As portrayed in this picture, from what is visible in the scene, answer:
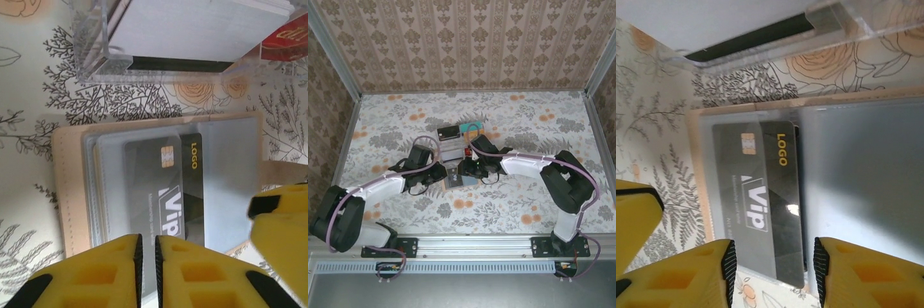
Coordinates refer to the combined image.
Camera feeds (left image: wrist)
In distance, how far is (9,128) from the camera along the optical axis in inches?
3.98

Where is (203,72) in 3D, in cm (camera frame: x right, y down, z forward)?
(2.9, -4.8, 14.8)

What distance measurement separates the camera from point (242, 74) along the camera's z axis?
7.30 inches

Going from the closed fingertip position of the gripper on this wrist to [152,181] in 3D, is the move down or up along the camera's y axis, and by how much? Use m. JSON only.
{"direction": "up", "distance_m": 0.020}

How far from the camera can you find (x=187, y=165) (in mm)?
149

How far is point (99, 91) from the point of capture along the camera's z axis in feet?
0.403

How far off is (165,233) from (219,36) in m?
0.107

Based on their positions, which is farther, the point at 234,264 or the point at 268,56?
the point at 268,56

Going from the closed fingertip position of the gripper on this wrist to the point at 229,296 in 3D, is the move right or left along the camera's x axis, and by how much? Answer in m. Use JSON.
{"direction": "right", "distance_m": 0.019}

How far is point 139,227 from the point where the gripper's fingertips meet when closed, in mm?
40

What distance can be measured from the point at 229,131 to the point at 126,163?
0.083 meters

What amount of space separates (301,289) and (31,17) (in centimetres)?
15.6

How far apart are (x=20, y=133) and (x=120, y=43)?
0.056m

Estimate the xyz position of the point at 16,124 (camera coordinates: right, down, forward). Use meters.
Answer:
(-0.058, -0.013, 0.103)

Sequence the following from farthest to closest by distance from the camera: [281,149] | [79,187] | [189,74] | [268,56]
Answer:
1. [281,149]
2. [268,56]
3. [189,74]
4. [79,187]

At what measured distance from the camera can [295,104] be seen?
0.237 meters

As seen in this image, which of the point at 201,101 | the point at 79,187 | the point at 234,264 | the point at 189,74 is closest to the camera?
the point at 234,264

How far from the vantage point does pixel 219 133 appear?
0.166 meters

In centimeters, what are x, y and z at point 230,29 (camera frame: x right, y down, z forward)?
(3.5, -5.7, 11.4)

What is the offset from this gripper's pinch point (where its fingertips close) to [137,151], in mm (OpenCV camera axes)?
(-7, -36, 34)

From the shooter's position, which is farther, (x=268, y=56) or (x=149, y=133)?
(x=268, y=56)

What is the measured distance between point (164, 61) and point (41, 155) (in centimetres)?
7.3

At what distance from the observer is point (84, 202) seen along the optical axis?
4.62 inches

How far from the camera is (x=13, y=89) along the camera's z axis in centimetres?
10.1

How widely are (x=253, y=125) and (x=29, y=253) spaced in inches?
6.66

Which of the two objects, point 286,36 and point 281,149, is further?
point 281,149

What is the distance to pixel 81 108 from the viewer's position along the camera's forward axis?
0.388 feet
